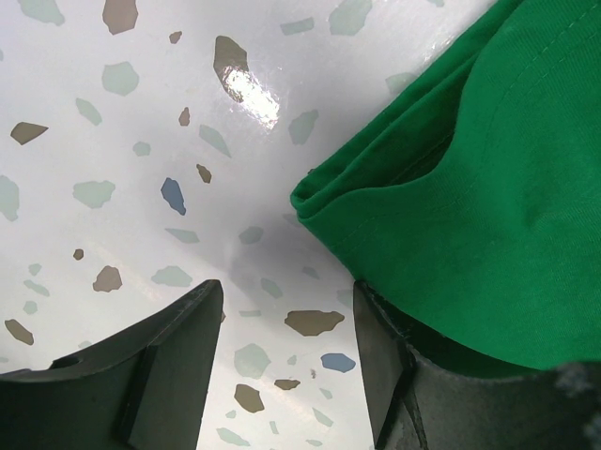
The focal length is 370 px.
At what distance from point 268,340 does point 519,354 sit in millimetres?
112

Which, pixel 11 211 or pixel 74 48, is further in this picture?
pixel 11 211

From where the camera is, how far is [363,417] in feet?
0.60

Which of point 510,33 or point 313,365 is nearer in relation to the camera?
point 510,33

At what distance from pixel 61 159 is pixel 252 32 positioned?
98mm

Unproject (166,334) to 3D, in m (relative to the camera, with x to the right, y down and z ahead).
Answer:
(-0.035, 0.026, 0.090)

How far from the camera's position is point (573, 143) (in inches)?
4.51

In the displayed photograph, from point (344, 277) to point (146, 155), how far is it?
93 mm

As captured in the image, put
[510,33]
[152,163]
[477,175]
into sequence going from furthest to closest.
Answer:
[152,163]
[477,175]
[510,33]

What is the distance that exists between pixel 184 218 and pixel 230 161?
0.03 meters

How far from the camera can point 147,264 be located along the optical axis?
0.17 meters

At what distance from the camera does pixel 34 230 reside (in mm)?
170

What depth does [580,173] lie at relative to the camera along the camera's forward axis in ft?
0.39

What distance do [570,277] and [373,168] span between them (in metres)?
0.09

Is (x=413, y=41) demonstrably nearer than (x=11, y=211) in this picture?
Yes

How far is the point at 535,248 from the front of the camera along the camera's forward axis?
0.445 feet

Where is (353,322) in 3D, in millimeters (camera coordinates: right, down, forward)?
(21, 42, 160)

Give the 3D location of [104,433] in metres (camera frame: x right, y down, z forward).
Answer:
(-0.034, 0.035, 0.061)

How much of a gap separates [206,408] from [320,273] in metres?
0.12

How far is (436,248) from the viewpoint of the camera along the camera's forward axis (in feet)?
0.46

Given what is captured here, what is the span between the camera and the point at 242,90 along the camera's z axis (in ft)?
0.41

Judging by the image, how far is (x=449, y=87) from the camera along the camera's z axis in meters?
0.11

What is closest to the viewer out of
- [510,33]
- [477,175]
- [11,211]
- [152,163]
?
[510,33]
